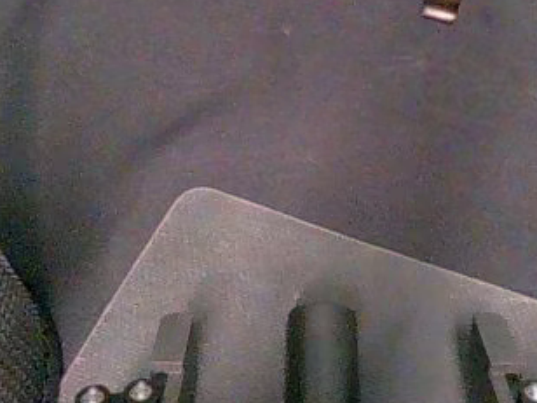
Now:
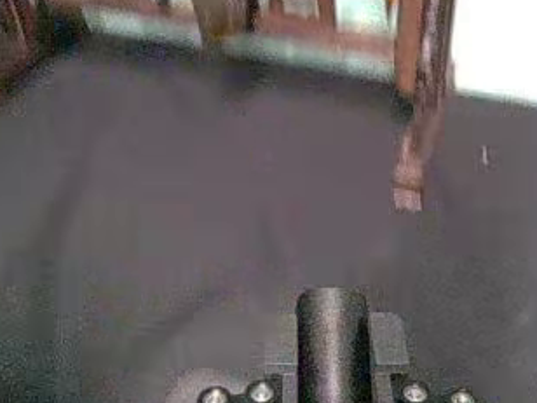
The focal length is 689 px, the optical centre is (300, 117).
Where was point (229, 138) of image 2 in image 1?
out of view
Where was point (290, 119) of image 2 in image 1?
out of view
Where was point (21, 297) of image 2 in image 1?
out of view
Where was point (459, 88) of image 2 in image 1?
out of view
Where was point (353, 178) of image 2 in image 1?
out of view
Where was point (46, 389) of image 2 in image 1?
[25, 193]
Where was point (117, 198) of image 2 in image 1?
out of view
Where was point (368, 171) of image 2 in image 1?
out of view
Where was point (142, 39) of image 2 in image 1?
out of view
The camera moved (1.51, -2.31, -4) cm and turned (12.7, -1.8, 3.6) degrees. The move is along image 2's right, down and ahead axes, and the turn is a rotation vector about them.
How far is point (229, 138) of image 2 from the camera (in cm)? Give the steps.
Match in image 1: out of view, so can't triangulate
Depth ≈ 37.2 cm
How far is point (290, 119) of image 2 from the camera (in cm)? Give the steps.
Match in image 1: out of view, so can't triangulate
Depth ≈ 38.1 cm
